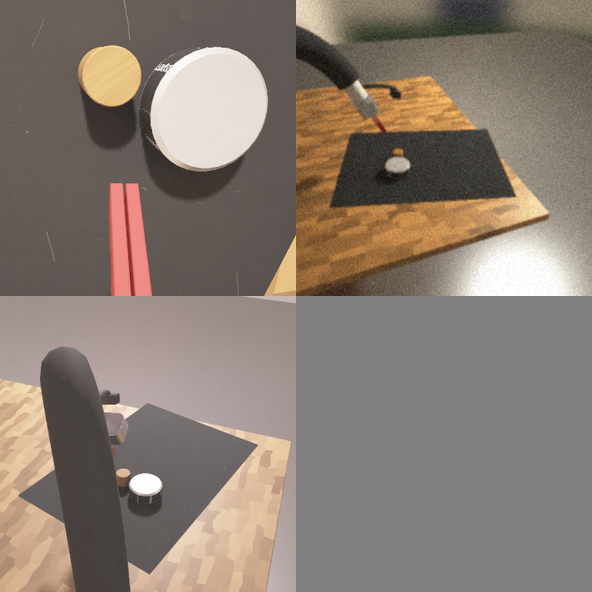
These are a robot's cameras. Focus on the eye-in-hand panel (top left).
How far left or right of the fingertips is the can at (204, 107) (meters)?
Close to 0.060 m right.
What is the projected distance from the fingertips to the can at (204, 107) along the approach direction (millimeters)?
Approximately 94 mm.
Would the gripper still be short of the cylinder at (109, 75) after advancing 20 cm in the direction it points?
no
